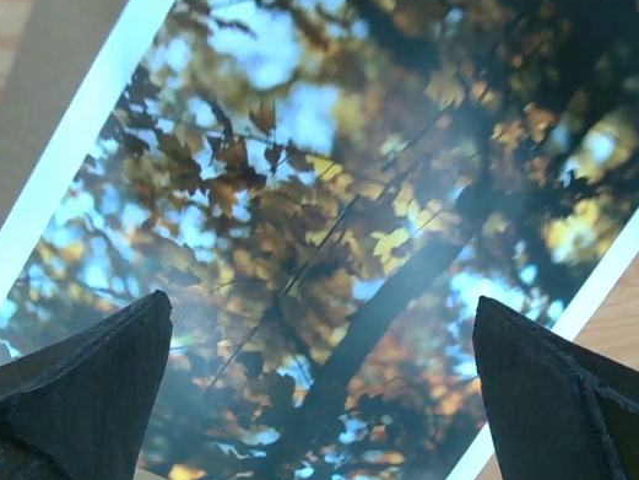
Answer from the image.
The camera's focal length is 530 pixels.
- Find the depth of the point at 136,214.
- 25.8 centimeters.
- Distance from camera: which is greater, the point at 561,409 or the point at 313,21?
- The point at 313,21.
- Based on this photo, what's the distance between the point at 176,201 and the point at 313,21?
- 10.8 centimeters.
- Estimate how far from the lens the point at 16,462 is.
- 7.4 centimeters.
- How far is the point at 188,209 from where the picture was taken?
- 26.1 centimeters.
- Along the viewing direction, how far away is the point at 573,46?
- 27.1 centimeters.
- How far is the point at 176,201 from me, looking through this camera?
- 25.9 centimeters.
